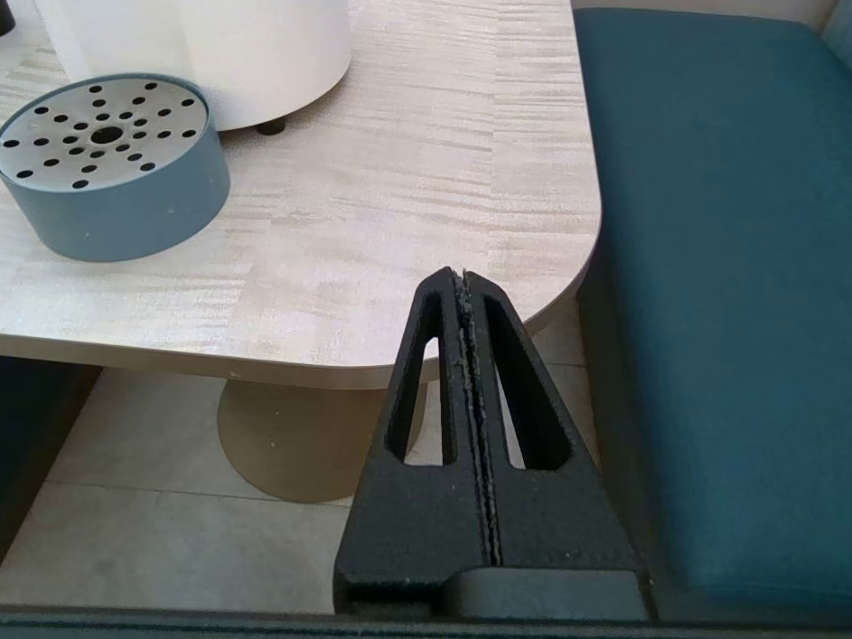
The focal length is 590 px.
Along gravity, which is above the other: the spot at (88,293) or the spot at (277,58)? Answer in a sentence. It's the spot at (277,58).
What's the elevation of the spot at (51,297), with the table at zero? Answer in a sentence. It's 0.0 cm up.
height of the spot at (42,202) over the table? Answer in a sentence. Its height is 4.1 cm.
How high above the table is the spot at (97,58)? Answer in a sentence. Its height is 6.1 cm.
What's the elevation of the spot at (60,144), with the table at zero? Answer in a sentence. It's 4.6 cm up.
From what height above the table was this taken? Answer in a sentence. It's 23.5 cm up.
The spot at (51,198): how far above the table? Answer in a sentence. It's 4.5 cm up.
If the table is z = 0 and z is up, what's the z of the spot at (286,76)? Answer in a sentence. It's 4.2 cm up.
